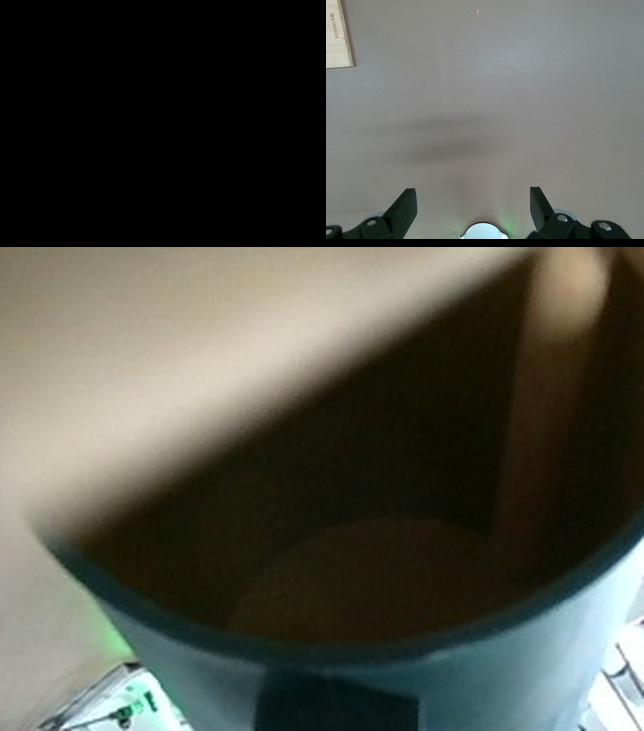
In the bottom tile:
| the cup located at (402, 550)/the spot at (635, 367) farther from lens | cup located at (402, 550) |
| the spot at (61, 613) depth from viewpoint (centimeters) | 88.4 |
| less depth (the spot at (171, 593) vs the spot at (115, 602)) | spot at (115, 602) |
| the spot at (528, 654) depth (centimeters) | 10.1 |
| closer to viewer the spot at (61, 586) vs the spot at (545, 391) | spot at (545, 391) |
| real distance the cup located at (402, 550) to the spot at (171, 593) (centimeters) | 5.5 |
